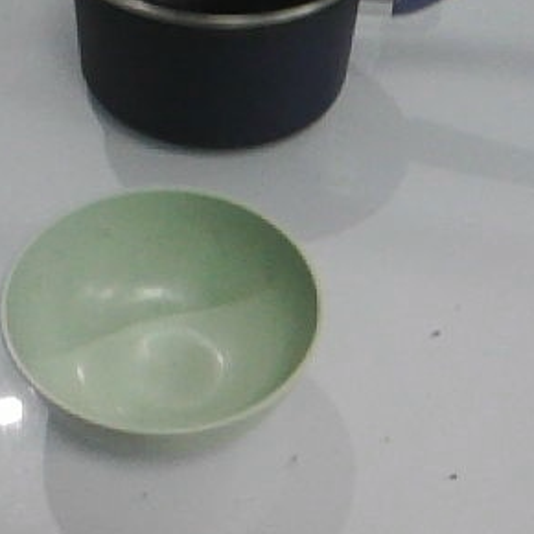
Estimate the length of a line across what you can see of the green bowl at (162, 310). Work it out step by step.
Actual size: about 13.3 cm
Edge pixels: (2, 313), (317, 313)
Size in pixels = 317 - 2 = 315 px
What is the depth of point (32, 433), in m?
0.406
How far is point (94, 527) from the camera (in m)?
0.380
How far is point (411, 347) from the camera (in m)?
0.444
